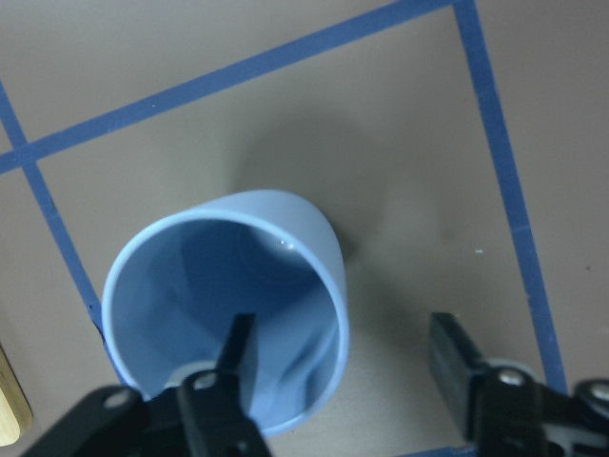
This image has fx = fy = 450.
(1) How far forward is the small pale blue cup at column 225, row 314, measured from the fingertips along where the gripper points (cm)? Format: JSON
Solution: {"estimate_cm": 3.9}
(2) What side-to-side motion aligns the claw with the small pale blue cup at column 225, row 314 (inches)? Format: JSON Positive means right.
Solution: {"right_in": -2.0}
